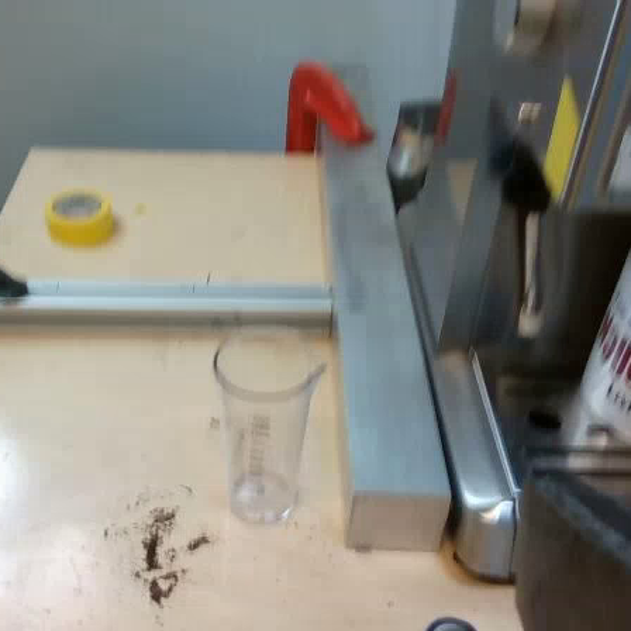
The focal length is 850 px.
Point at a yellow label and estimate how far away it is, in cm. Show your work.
Position in the image: (557, 162)
Edge pixels: (550, 189), (574, 91)
Span in the image = sqrt((574 - 550)^2 + (189 - 91)^2) = 101 px
Real span ≈ 3.9 cm
Distance = focal length * real span / span in the image = 850 * 3.9 / 101 = 32.8 cm
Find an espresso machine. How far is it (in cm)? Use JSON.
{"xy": [523, 224], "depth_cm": 46.0}
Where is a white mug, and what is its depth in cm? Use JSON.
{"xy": [620, 386], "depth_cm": 45.2}
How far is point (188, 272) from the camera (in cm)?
68.7
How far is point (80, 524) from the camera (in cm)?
49.7
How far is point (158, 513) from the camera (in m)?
0.503
